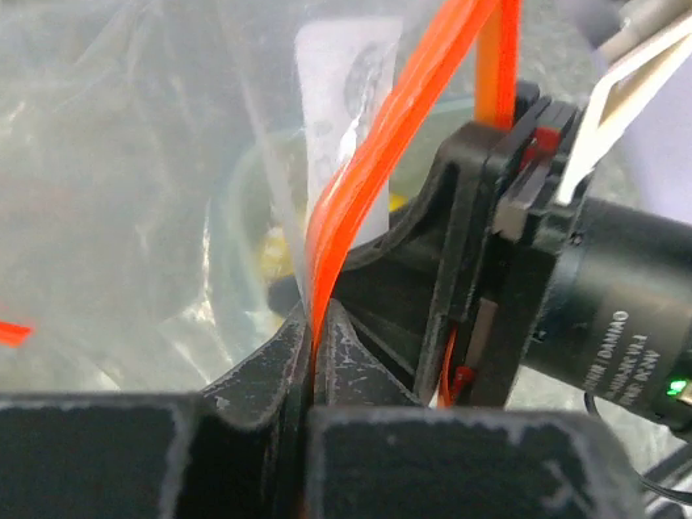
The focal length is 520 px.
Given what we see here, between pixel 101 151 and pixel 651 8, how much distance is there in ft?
1.385

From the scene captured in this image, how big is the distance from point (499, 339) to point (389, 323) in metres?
0.047

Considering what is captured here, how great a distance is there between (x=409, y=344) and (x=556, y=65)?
0.673 metres

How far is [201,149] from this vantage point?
46.6 cm

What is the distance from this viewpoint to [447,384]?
0.171 meters

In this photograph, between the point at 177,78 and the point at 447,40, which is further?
the point at 177,78

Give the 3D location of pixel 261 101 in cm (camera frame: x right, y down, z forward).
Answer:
(-8.2, -15.3, 49.5)

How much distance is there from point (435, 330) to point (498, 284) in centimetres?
2.4

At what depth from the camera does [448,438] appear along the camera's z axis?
0.128 feet

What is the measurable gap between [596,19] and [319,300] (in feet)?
0.300

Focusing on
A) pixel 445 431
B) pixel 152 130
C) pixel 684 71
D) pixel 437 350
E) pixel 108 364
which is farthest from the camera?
pixel 684 71

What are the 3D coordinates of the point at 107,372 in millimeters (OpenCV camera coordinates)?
(-186, 88, 400)

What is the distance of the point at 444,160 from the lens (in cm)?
12.6

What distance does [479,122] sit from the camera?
5.21 inches

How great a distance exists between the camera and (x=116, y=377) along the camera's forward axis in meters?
0.402

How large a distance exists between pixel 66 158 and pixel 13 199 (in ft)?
0.168

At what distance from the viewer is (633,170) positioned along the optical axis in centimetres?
74.4

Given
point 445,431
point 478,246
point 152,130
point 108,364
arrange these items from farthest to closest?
point 152,130, point 108,364, point 478,246, point 445,431

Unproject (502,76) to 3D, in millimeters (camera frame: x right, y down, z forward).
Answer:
(40, -47, 130)

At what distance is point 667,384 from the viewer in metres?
0.130

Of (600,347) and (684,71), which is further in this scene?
(684,71)

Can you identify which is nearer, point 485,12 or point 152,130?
point 485,12

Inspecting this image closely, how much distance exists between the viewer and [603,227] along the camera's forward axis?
137 millimetres
